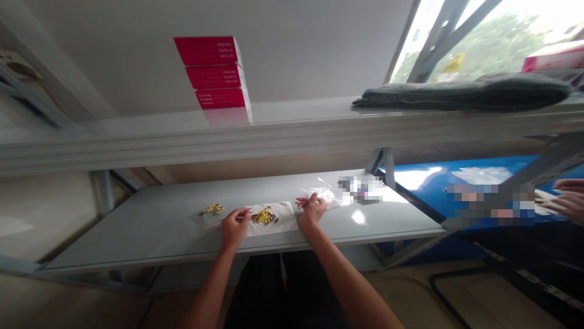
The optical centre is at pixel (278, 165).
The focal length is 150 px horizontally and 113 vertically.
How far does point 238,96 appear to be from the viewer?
0.34 meters

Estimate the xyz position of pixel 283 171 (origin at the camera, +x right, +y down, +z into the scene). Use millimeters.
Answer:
(34, 49, 971)

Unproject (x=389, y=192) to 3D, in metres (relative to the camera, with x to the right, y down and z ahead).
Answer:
(0.431, 0.142, 0.566)

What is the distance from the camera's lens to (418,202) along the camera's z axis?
1.675 feet

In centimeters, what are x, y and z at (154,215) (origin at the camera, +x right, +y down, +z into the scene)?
(-46.0, 24.4, 53.8)

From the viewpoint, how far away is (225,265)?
0.34 m

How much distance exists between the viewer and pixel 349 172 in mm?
709

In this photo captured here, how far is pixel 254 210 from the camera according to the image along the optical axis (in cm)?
51.6

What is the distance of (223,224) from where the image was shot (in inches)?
16.13

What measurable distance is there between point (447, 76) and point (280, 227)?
0.66 meters

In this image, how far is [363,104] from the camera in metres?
0.21

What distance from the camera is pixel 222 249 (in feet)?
1.18

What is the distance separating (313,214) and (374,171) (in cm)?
50.7

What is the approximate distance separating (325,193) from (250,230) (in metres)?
0.32

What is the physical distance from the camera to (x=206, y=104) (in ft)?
1.13

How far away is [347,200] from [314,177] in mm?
182

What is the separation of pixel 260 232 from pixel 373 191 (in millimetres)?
465
